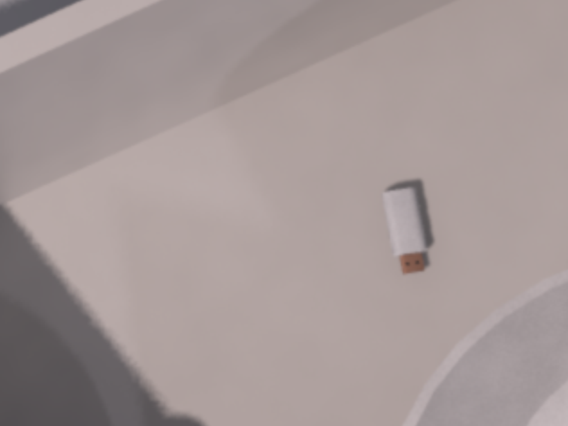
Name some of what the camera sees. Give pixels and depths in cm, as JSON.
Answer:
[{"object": "plug", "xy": [405, 229], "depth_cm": 56.2}]

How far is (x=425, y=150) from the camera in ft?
1.883

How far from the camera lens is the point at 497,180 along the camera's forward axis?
0.572 m

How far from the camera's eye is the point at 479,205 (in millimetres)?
571

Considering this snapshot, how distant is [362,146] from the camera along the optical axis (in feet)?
1.884

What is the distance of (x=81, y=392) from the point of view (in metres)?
0.562

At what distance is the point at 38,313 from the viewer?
1.857 feet

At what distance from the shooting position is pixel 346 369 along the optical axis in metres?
0.563
